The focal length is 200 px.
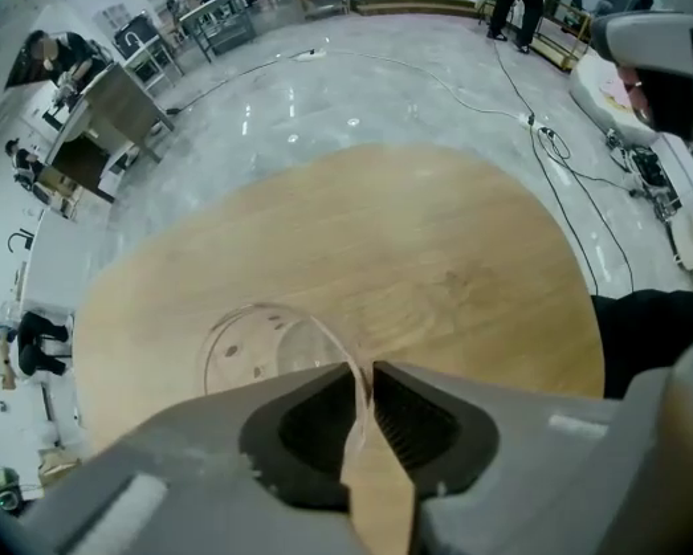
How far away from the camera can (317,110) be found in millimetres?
806

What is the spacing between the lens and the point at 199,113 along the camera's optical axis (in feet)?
3.344

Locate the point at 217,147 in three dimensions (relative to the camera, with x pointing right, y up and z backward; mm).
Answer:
(-713, 694, -864)

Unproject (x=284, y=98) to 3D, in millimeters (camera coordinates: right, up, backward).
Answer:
(-372, 1013, -872)

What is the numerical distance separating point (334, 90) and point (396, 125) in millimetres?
460

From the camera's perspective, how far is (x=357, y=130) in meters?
0.746

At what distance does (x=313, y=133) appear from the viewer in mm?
775

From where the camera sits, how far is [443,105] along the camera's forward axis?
28.63 inches

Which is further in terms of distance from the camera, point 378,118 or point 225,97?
point 225,97

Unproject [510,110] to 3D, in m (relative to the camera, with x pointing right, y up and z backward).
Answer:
(0.901, 0.909, -0.681)

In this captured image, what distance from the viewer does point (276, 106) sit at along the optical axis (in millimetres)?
863

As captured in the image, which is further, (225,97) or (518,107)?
(225,97)

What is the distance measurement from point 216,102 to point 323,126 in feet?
3.424

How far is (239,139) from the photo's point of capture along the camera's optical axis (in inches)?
33.33

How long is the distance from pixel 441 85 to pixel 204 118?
153.8 centimetres

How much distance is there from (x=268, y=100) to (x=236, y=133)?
0.298 metres

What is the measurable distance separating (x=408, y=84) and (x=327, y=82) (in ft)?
1.521

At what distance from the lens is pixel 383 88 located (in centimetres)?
79.3

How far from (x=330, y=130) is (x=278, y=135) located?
25.8 cm

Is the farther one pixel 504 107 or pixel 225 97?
pixel 225 97

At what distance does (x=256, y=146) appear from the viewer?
0.812 m
